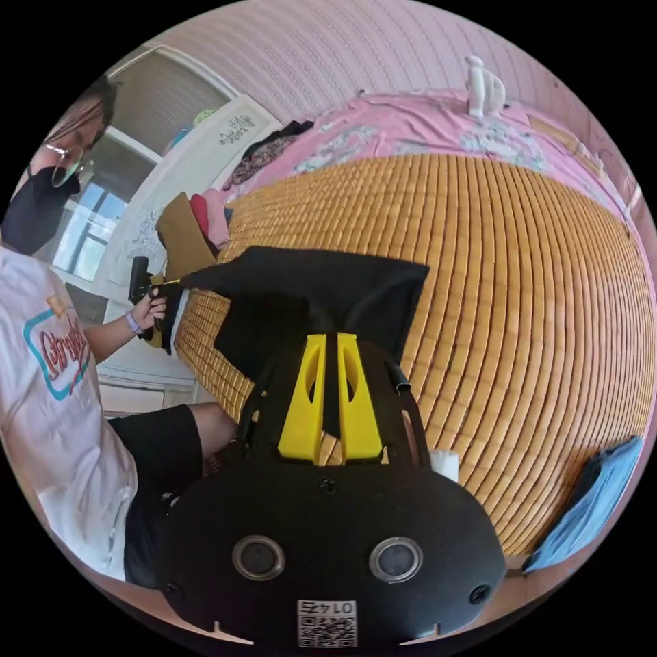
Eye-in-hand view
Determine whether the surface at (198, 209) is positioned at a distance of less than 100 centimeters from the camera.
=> yes
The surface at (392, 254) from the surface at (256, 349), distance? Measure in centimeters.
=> 34.0
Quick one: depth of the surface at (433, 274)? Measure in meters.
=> 0.275
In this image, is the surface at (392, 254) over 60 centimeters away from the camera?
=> no
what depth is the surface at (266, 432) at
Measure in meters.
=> 0.063
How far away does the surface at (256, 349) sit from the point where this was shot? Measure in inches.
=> 16.2
